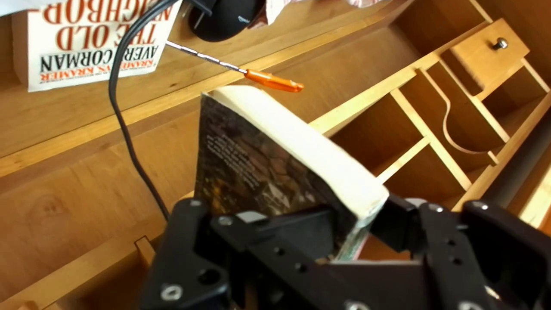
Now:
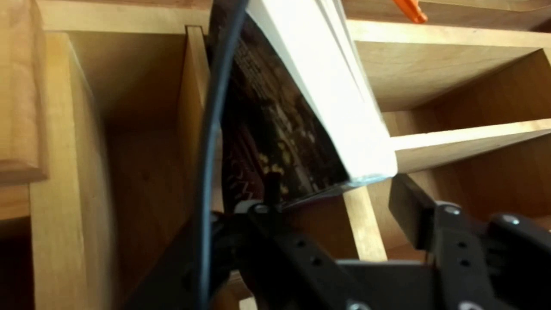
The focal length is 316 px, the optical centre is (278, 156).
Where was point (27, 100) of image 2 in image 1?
out of view
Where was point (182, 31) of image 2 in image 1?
[134, 248]
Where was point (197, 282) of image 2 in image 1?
on the gripper
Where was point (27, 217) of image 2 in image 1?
out of view
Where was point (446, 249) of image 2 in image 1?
on the gripper
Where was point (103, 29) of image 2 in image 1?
[80, 284]
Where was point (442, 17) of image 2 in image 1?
[317, 53]
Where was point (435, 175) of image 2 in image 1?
hidden
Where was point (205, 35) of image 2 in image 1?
[150, 241]
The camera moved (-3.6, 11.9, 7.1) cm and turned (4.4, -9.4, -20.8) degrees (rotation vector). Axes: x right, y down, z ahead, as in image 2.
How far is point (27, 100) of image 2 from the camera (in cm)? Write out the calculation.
Match in image 1: out of view, so can't triangulate
Estimated depth ≈ 12.0 cm
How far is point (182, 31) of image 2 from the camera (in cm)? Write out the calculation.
Match in image 1: (134, 248)
Lens distortion: small
With the camera's turn undone = (134, 248) rotated by (-4.4, 9.4, 20.8) degrees = (164, 221)
Shift in y = 221 − 31 = 190 px
Pixels from centre = 221 − 156 = 65 px
Depth = (focal length × move down − pixels from centre × move ahead) / shift = (316 × 11.9 − 65 × 7.1) / 190 = (3760.4 − 461.5) / 190 = 3298.9 / 190 = 17.4 cm
